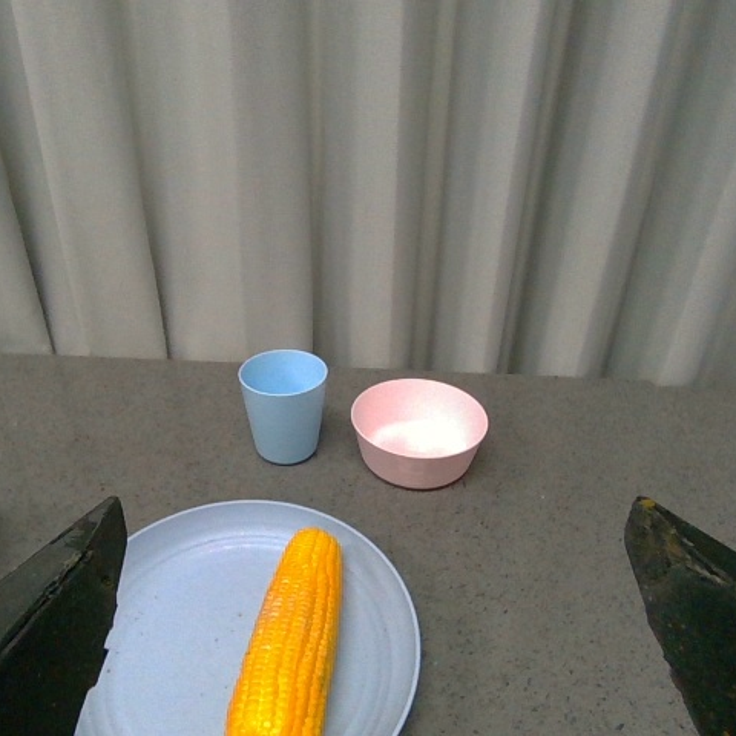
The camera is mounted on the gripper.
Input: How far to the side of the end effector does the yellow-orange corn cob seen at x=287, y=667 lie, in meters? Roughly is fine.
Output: 0.02 m left
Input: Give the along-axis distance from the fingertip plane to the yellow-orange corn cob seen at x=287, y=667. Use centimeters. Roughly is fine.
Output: Approx. 13 cm
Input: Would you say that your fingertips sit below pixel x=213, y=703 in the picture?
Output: No
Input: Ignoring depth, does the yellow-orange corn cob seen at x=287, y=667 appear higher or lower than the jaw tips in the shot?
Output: Lower
